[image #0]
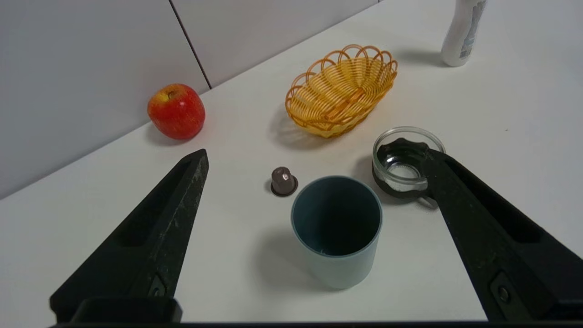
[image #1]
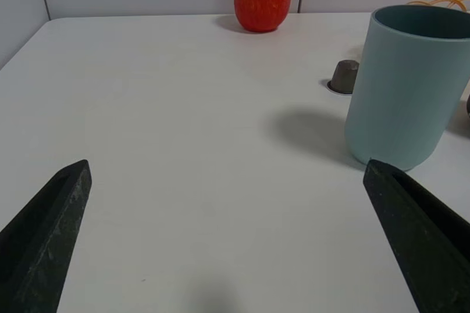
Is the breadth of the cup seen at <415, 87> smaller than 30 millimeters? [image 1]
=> no
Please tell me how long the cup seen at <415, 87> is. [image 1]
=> Best guess, 119 millimeters.
